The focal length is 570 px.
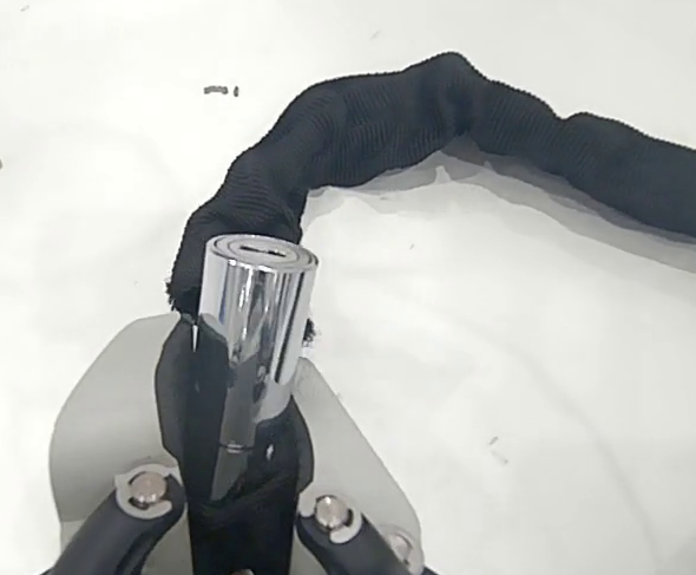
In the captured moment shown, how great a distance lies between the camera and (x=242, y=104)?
192 mm

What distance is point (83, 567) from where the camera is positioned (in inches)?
2.61

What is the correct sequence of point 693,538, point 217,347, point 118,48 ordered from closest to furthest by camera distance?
1. point 217,347
2. point 693,538
3. point 118,48

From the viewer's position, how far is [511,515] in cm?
13.4

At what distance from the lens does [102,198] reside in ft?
0.559

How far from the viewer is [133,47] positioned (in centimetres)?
20.3

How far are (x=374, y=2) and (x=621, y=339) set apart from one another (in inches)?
5.62

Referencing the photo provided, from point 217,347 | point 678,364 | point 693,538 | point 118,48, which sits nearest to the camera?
point 217,347

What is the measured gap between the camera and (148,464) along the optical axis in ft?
0.269

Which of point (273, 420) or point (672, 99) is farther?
point (672, 99)

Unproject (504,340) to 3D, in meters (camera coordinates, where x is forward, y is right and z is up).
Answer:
(0.157, 0.041, -0.014)

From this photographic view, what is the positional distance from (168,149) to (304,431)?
0.117m

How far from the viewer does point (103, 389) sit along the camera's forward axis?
0.308 ft

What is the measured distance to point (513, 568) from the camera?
0.128m

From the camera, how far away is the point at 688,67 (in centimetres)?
21.1

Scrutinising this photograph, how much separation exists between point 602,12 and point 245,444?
0.202 meters

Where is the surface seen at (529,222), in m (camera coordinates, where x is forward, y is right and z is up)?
(0.176, 0.051, 0.018)

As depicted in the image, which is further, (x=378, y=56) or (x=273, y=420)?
(x=378, y=56)

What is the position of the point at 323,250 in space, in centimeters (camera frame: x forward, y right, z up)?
(16.6, -0.7, 1.0)

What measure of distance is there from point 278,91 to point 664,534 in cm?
16.6

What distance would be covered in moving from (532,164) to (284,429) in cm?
10.9

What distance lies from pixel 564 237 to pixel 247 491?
119 millimetres

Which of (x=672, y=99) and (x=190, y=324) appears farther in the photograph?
(x=672, y=99)
